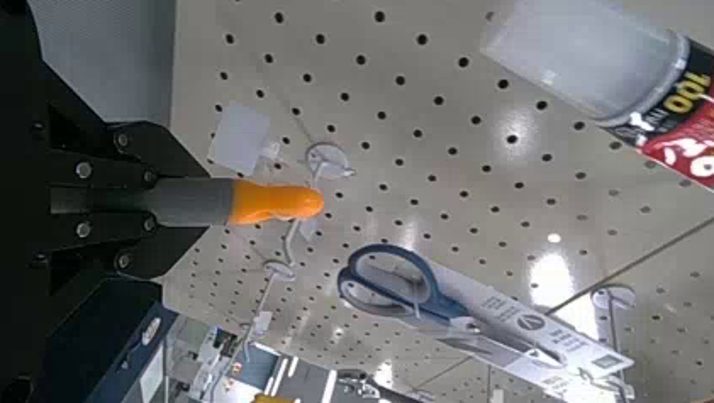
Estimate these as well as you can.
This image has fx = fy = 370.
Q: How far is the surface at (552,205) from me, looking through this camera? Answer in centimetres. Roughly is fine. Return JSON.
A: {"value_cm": 28}
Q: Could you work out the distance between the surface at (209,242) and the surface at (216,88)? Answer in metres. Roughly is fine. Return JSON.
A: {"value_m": 0.19}
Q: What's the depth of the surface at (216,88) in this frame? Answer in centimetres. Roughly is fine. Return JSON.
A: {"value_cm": 28}
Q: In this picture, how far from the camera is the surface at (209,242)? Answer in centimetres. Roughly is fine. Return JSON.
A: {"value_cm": 41}
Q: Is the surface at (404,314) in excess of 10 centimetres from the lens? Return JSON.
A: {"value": true}
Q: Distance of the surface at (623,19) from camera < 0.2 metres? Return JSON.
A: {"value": true}
